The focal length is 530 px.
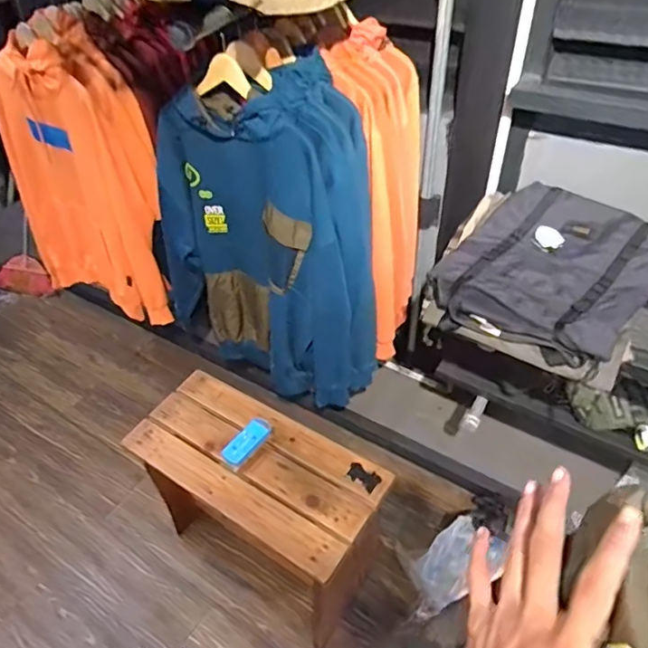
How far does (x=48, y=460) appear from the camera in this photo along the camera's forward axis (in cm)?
180.3

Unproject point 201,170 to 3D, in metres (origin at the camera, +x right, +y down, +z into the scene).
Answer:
(-0.275, -0.343, 1.198)

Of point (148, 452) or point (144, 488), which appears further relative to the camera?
point (144, 488)

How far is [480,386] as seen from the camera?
1.33 meters

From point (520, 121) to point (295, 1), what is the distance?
570 millimetres

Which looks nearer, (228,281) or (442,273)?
(442,273)

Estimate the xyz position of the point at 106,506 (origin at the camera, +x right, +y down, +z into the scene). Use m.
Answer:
(-0.690, 0.579, 1.664)

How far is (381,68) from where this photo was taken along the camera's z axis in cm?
116.3

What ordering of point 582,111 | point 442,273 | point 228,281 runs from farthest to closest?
point 228,281, point 582,111, point 442,273

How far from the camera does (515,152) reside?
1.24 metres

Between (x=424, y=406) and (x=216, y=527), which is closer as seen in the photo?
(x=216, y=527)

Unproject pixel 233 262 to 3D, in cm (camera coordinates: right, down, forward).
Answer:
(-22.4, -15.3, 132.4)

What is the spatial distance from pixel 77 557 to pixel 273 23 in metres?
1.50

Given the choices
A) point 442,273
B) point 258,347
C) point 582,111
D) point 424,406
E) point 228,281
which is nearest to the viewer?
point 442,273

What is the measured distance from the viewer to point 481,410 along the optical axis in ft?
4.40

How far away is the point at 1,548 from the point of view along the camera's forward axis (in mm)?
1567

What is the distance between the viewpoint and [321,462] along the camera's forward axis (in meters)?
1.18

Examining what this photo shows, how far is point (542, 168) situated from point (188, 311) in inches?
37.58

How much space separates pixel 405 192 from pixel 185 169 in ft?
1.73

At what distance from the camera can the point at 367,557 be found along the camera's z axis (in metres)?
1.35

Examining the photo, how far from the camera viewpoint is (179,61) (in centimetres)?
128.6

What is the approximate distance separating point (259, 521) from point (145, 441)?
0.34m

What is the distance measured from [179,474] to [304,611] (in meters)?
0.59
